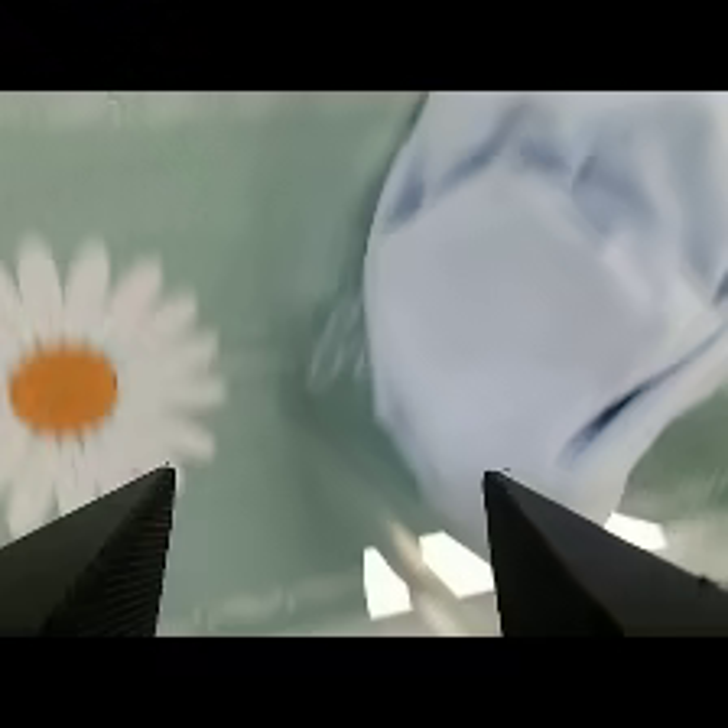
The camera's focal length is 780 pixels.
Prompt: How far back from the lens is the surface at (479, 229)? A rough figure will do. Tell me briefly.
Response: 333 millimeters or so.

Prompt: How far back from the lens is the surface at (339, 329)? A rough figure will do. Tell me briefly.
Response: 315 millimeters or so.

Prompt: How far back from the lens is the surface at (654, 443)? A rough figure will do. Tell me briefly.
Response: 387 millimeters or so.

